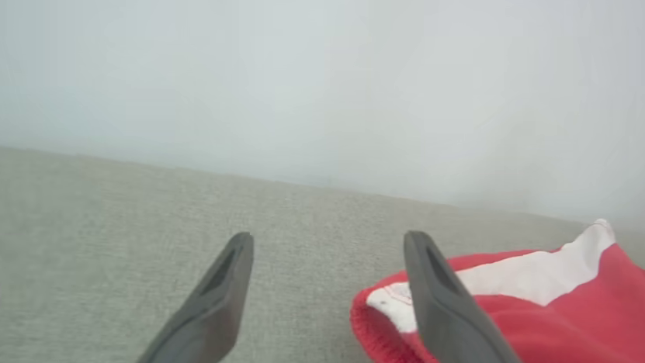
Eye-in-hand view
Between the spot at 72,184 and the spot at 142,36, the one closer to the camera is the spot at 72,184.
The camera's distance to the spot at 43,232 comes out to 221 millimeters.
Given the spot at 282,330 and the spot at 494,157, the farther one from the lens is the spot at 494,157.
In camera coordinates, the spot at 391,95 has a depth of 482 millimeters.
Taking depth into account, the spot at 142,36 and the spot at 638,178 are 721 millimeters apart.
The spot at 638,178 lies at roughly 576 millimeters from the camera.
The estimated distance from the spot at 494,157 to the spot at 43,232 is 521 millimeters.
